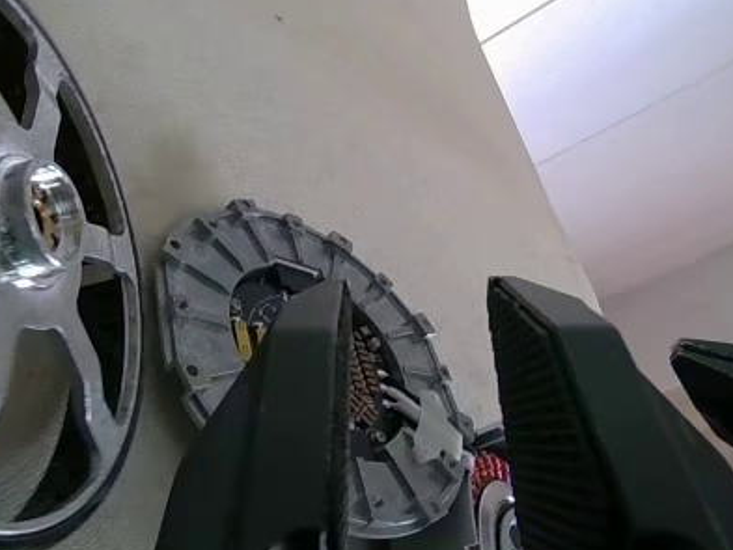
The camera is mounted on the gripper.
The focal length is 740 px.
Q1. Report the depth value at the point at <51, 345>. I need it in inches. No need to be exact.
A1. Estimated at 5in.

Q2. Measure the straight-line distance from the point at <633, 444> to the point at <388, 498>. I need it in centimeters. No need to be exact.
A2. 10cm or so.

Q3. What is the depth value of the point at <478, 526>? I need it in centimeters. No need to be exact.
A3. About 18cm.

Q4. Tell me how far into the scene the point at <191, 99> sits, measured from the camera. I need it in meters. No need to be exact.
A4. The camera is 0.21m from the point at <191, 99>.

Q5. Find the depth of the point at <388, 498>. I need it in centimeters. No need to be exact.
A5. Estimated at 16cm.

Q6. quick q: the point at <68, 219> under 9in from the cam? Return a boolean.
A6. True

